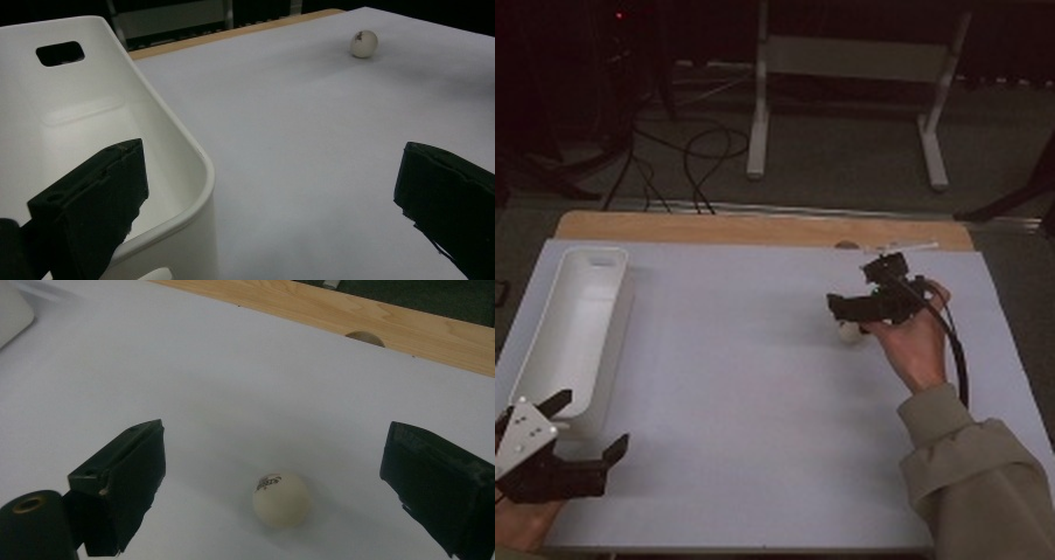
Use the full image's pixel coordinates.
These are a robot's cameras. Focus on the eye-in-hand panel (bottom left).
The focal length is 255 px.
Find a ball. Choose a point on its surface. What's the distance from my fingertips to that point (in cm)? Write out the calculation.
Where the fingertips would meet: at (266, 434), depth ≈ 11.2 cm
Ball: at (280, 500), depth ≈ 16.8 cm
Ahead = object depth − fingertip depth = 16.8 − 11.2 = 5.6 cm
Right of the fingertips ≈ 1.4 cm
Down from the fingertips ≈ 4.8 cm
Straight-line distance = √(ahead² + right² + down²) = √(5.6² + 1.4² + 4.8²) = 7.5 cm
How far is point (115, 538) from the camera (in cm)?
6.3
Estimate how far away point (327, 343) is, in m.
0.278
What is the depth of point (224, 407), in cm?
24.7
